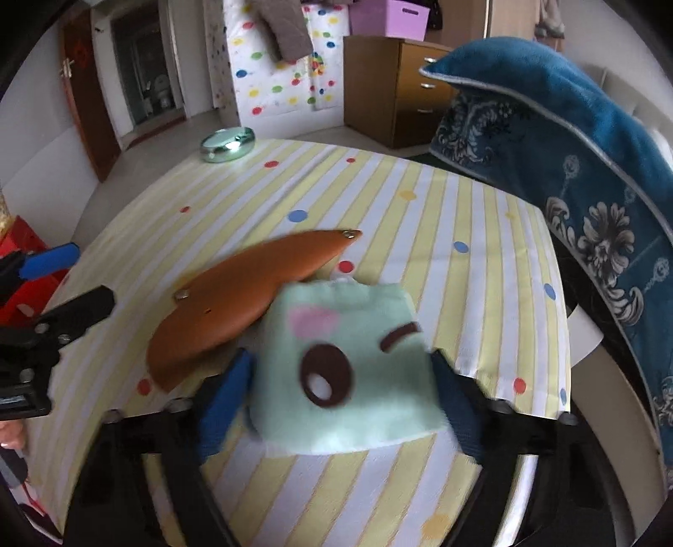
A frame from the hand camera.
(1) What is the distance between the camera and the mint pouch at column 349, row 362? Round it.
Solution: around 10 cm
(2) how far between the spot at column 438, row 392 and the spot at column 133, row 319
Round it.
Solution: around 18 cm
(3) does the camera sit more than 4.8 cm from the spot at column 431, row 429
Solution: yes
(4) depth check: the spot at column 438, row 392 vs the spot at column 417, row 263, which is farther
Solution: the spot at column 417, row 263
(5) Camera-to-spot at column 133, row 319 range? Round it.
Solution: around 13 cm
